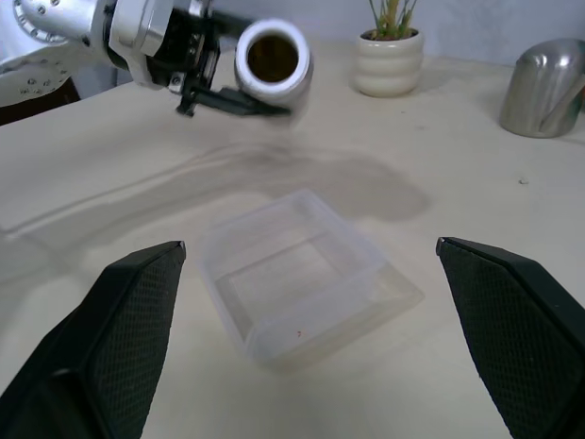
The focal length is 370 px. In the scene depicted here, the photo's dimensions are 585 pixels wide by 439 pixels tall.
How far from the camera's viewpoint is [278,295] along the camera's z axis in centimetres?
26.0

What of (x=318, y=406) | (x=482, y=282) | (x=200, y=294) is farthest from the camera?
(x=200, y=294)

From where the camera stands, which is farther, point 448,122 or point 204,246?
point 448,122

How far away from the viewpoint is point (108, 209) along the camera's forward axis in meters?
0.367

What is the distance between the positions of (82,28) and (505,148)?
1.310ft

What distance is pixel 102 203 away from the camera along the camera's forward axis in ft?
1.233

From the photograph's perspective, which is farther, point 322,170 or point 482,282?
point 322,170

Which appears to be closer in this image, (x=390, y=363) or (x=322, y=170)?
(x=390, y=363)

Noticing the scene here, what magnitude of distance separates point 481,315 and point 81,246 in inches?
13.07

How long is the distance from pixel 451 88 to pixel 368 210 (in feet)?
1.069

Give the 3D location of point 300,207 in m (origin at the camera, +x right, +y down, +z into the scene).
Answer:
(0.007, -0.011, 0.340)

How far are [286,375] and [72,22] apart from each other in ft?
0.852

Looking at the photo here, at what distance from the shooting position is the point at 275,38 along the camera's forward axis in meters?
0.234

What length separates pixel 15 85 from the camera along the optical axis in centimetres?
26.4

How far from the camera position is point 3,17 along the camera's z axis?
0.246 m

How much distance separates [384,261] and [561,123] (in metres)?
0.283

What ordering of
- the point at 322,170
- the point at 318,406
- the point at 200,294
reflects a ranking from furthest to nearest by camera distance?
the point at 322,170, the point at 200,294, the point at 318,406

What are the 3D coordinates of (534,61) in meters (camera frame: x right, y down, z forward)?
(0.248, -0.162, 0.383)

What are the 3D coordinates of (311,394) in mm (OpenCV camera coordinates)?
(11, 96, 203)

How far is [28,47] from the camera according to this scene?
0.246m

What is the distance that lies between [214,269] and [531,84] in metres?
0.375

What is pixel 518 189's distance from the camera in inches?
13.29

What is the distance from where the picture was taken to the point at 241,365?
0.219 m
